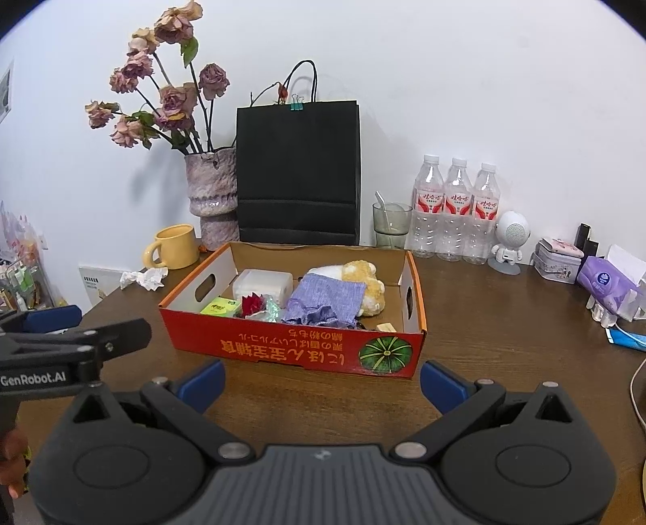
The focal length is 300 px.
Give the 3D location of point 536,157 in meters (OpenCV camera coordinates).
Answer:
(0.484, -0.304, 0.511)

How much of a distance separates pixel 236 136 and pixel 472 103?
1.673 ft

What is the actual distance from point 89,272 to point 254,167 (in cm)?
102.4

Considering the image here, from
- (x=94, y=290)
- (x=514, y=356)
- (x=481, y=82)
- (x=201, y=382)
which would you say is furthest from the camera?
(x=94, y=290)

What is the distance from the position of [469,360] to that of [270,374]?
0.261 metres

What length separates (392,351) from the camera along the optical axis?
12.58 inches

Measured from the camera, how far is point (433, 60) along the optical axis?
0.471 metres

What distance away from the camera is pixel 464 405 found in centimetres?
7.2

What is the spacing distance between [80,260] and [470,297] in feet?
4.822

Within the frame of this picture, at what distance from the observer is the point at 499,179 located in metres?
0.564

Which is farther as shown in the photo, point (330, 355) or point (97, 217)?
point (97, 217)

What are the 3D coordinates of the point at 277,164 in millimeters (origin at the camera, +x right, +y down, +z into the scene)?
(-94, -249, 558)

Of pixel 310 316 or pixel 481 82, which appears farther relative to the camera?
pixel 481 82

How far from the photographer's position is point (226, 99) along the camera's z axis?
0.605 m

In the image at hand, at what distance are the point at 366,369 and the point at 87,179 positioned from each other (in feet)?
3.825

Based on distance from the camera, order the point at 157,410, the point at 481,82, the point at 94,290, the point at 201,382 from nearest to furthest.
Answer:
the point at 157,410 < the point at 201,382 < the point at 481,82 < the point at 94,290

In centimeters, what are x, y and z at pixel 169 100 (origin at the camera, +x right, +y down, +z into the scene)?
(-28.9, -35.2, 42.1)

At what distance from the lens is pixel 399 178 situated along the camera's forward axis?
2.057 feet

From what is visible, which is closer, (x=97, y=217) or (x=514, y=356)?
(x=514, y=356)

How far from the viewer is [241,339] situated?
0.347 meters

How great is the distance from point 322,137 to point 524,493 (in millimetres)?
579

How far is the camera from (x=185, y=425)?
0.062 m

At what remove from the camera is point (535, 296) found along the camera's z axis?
502 mm
